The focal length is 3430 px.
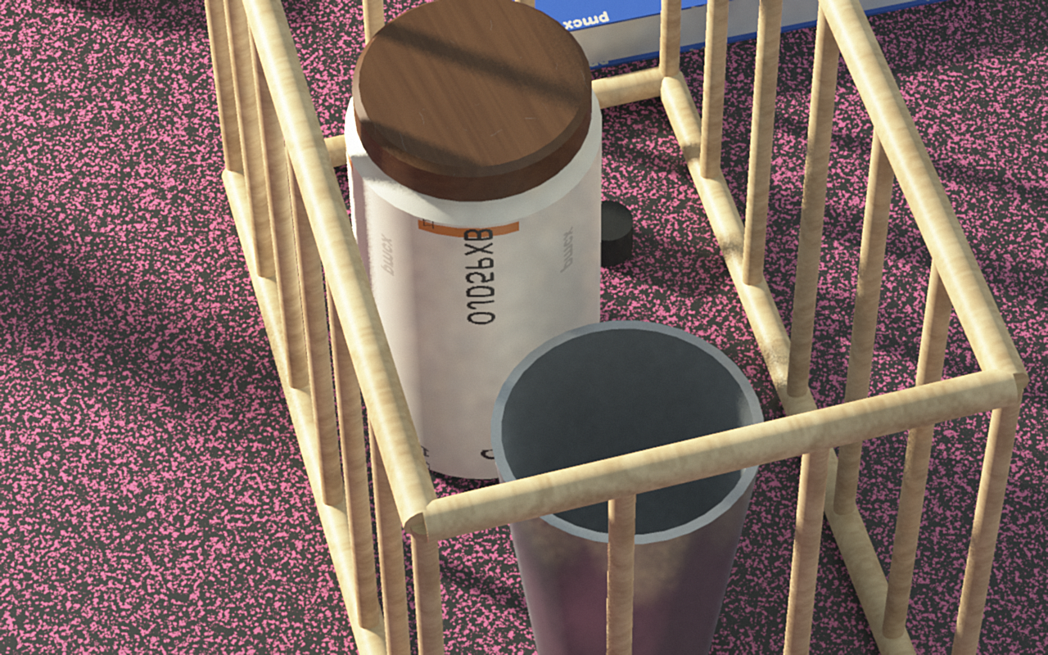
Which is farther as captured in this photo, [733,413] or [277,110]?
[733,413]

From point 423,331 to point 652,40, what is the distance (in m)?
0.206

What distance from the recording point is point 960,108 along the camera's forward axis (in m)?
1.171

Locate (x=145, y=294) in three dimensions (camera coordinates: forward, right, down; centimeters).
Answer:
(112.7, -12.4, -1.1)

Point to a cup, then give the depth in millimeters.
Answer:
(610, 416), 1007 millimeters

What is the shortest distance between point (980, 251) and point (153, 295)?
0.273 meters

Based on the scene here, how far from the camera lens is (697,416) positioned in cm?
99.6

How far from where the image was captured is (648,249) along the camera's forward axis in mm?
1135

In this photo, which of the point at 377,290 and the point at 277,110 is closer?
the point at 277,110

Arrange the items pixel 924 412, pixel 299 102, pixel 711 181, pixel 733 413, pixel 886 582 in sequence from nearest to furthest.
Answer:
1. pixel 924 412
2. pixel 299 102
3. pixel 733 413
4. pixel 886 582
5. pixel 711 181

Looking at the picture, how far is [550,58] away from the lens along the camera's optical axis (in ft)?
3.225

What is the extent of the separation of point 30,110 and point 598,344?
0.281 m

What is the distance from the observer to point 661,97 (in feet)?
3.826

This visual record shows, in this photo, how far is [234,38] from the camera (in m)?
1.023

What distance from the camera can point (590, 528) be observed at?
104.2 centimetres

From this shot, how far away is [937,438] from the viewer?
1.088 metres

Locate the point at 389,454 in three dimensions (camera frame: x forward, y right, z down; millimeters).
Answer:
(841, -33, 31)

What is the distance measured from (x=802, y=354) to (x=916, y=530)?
0.099 meters
